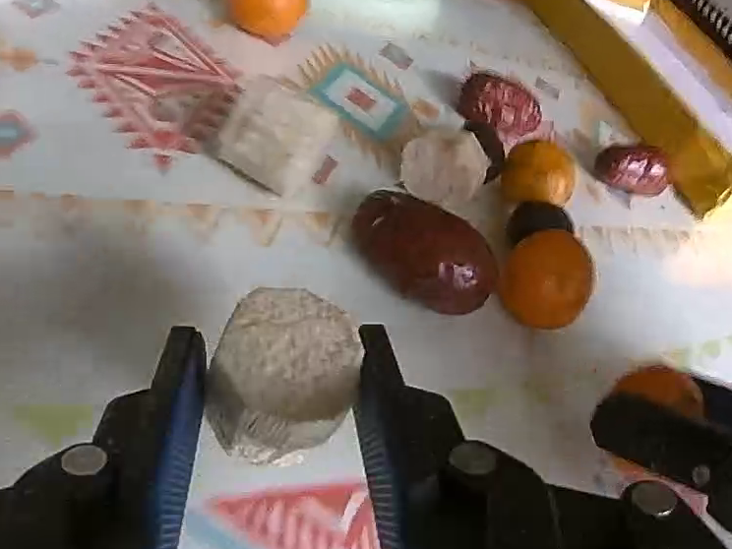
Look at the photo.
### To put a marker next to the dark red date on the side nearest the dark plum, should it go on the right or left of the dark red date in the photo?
right

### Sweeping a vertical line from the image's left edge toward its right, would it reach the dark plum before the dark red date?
no

